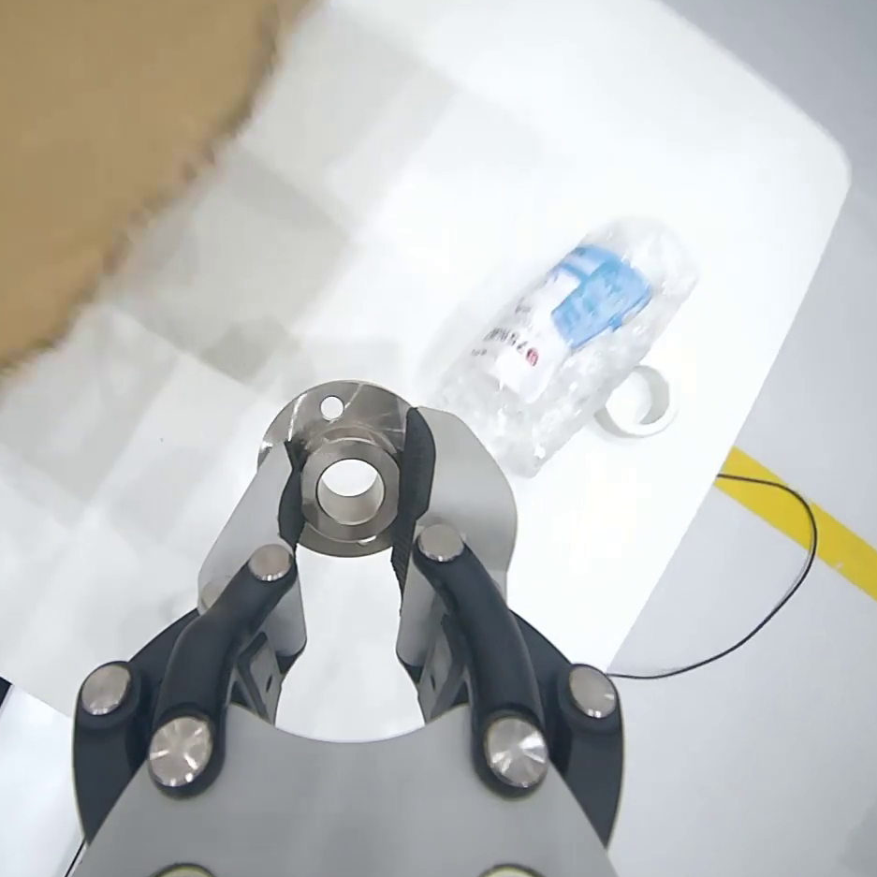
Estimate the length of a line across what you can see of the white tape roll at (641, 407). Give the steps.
Physical size ~ 4.8 cm
Opposite edges: (617, 435), (667, 379)
Apparent size = sqrt((667 - 617)**2 + (435 - 379)**2) = 75 px
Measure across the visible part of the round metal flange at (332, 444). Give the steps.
Physical size ~ 4.7 cm
Opposite edges: (319, 553), (340, 381)
Apparent size = sqrt((340 - 319)**2 + (553 - 381)**2) = 173 px
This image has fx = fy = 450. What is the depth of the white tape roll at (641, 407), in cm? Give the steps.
Distance from the camera = focal length * physical size / apparent size = 450 * 4.8 / 75 = 28.8 cm
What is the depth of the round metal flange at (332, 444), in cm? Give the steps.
Distance from the camera = focal length * physical size / apparent size = 450 * 4.7 / 173 = 12.2 cm
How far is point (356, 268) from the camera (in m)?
0.27
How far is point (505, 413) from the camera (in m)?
0.23
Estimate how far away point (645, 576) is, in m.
0.28
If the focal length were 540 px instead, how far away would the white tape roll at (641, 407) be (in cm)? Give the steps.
Distance from the camera = focal length * physical size / apparent size = 540 * 4.8 / 75 = 34.6 cm
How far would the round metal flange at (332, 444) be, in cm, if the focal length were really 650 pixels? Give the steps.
Distance from the camera = focal length * physical size / apparent size = 650 * 4.7 / 173 = 17.7 cm
